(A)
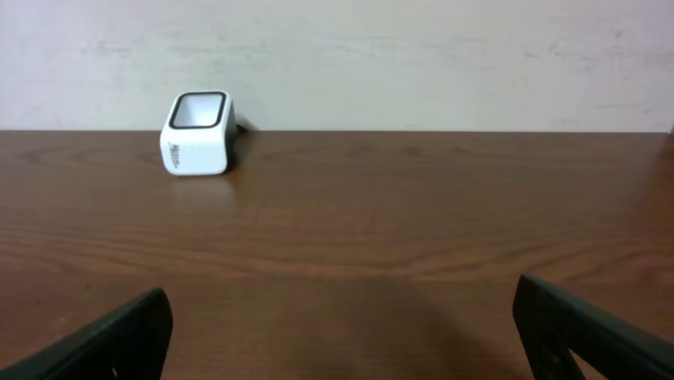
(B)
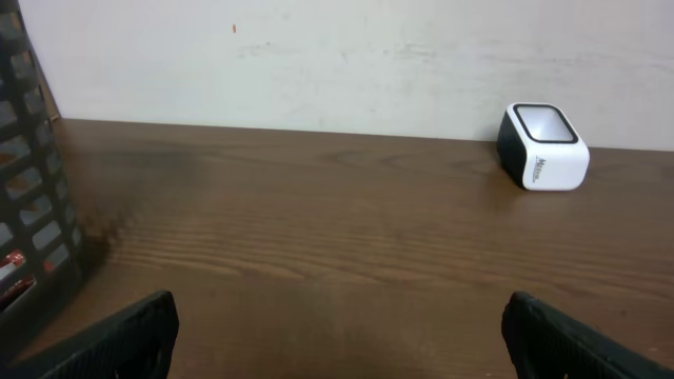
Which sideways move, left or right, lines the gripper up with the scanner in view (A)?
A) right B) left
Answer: B)
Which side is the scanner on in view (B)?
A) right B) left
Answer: A)
